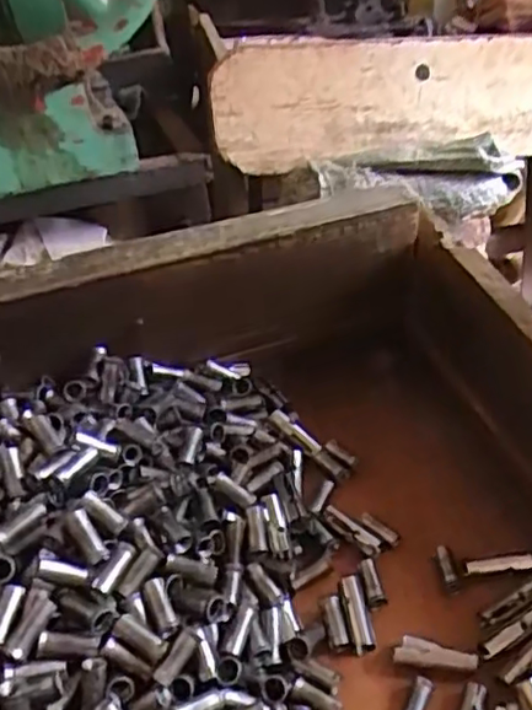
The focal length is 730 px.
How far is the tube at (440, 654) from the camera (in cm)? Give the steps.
Edge pixels: (394, 647), (478, 664)
Real size ~ 4.1 cm
Size in the image = sqrt((478 - 394)**2 + (664 - 647)**2) = 86 px
Distance from the camera = focal length * real size / size in the image = 730 * 4.1 / 86 = 34.8 cm
